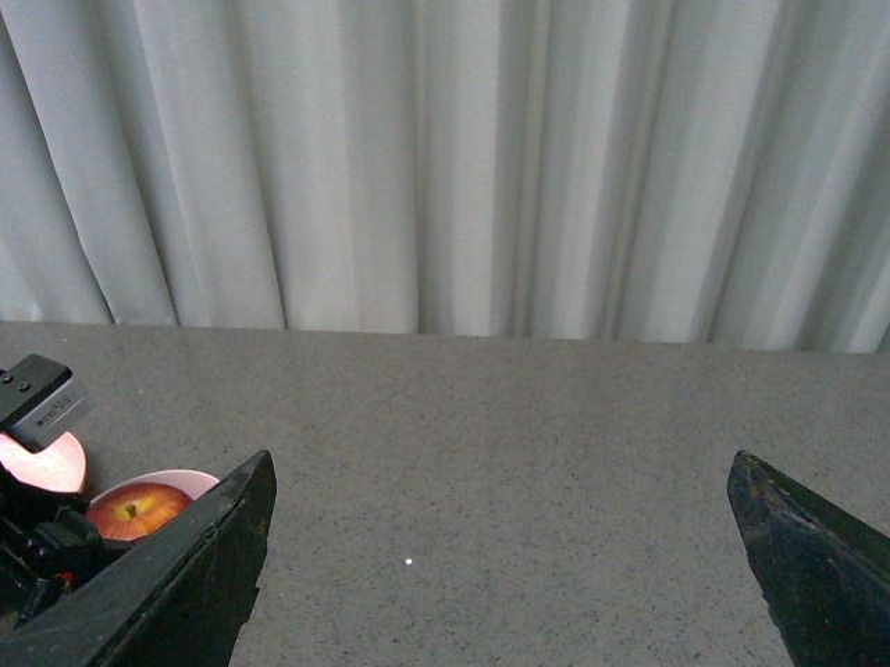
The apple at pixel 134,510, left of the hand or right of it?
left
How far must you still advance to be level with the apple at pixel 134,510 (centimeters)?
19.1
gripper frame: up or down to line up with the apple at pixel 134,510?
down
